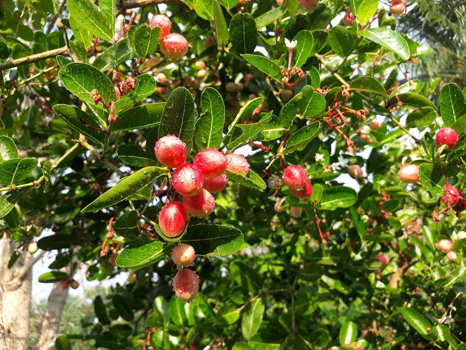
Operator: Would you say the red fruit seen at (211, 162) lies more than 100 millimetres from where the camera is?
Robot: yes
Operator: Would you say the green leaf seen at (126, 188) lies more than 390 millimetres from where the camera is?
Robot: no
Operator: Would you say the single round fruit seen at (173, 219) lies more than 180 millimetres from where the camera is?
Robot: yes
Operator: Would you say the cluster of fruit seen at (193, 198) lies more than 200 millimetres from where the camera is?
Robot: yes
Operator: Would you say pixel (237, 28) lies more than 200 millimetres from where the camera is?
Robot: yes
